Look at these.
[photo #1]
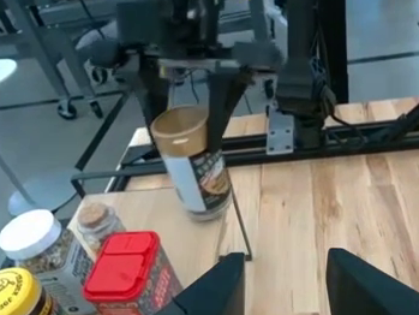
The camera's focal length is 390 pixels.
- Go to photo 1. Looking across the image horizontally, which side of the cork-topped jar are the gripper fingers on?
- Right
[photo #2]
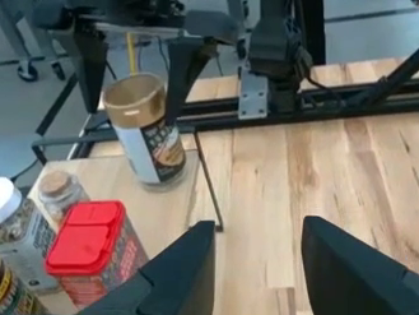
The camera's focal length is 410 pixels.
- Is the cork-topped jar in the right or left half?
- Left
